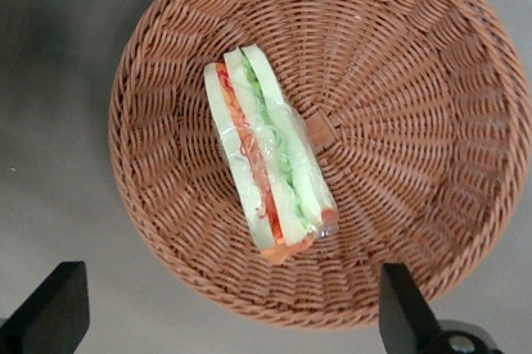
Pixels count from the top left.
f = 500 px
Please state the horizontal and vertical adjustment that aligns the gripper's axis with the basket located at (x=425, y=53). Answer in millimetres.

The gripper should go 125 mm right and 60 mm up.

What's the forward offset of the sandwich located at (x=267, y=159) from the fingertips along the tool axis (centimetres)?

Looks like 14.7 cm.

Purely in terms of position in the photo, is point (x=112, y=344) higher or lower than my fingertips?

In the photo, point (x=112, y=344) appears lower than the fingertips.

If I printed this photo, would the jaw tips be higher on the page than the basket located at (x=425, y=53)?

No.

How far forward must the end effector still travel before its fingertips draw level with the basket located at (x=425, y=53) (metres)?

0.216 m from the fingertips.

